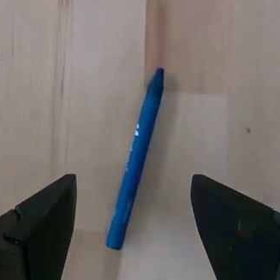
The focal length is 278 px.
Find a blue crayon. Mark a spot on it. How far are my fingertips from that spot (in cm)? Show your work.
Where the fingertips would meet: at (139, 189), depth ≈ 11.0 cm
Blue crayon: at (136, 158), depth ≈ 13.4 cm
Ahead = object depth − fingertip depth = 13.4 − 11.0 = 2.4 cm
Right of the fingertips ≈ 0.1 cm
Down from the fingertips ≈ -1.0 cm
Distance = √(ahead² + right² + down²) = √(2.4² + 0.1² + (-1.0)²) = 2.6 cm
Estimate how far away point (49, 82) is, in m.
0.136
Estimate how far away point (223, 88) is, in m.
0.141
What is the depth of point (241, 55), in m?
0.142
